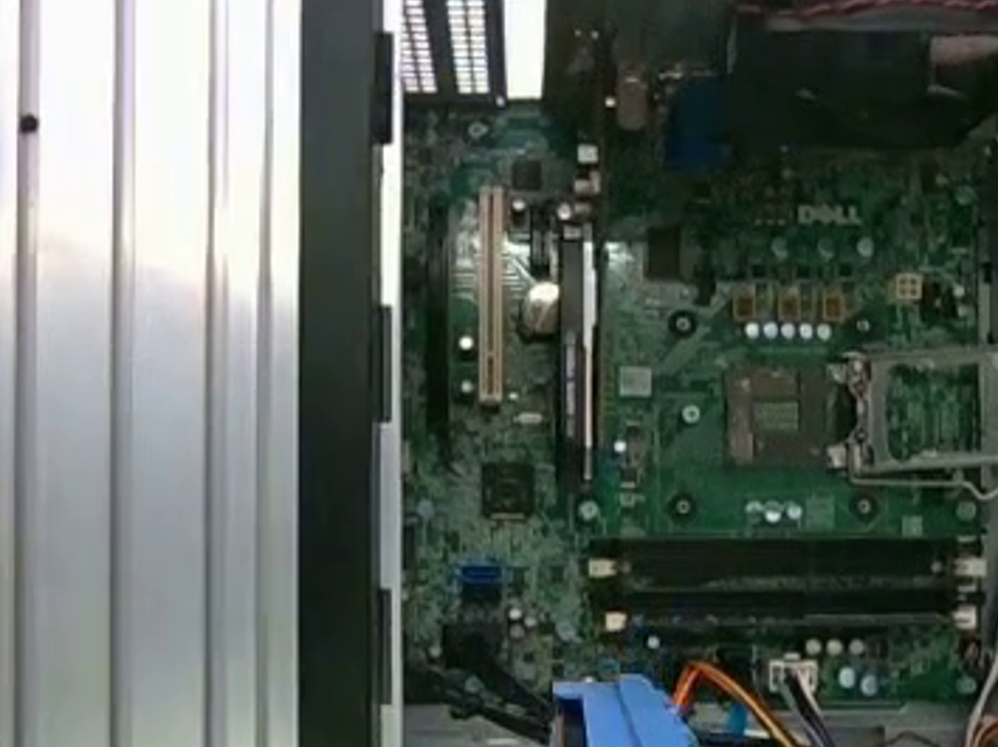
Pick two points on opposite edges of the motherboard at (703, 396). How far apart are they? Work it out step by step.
Real size ≈ 20.3 cm
Edges: (689, 658), (716, 165)
Size in the image = √((716 - 689)² + (658 - 165)²) = 494 px
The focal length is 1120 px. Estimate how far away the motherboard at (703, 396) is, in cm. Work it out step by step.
Distance = focal length × real size / size in the image = 1120 × 20.3 / 494 = 46.0 cm
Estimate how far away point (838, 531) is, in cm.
46.1
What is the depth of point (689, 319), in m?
0.458
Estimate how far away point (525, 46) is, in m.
0.407
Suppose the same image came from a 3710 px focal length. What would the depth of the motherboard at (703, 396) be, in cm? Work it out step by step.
Distance = focal length × real size / size in the image = 3710 × 20.3 / 494 = 152.5 cm
